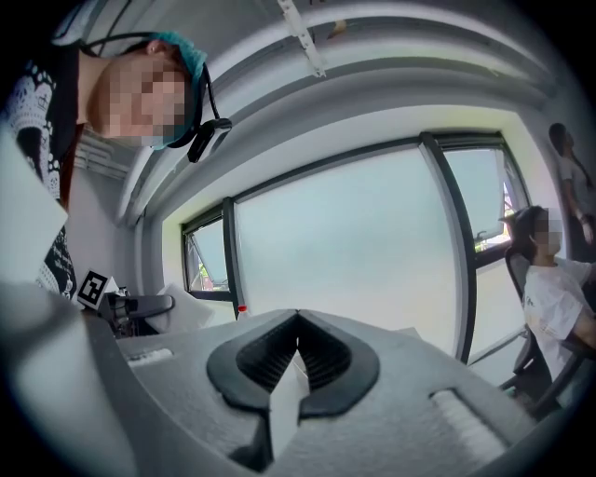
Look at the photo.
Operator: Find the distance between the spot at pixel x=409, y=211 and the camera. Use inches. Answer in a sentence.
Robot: Along the camera's viewing axis, the spot at pixel x=409, y=211 is 29.4 inches out.
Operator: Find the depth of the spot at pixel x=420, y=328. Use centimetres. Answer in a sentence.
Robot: The spot at pixel x=420, y=328 has a depth from the camera of 65.6 centimetres.
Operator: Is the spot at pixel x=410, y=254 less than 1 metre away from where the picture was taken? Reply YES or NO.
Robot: YES
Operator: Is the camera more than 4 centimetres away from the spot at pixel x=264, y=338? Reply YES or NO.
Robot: YES
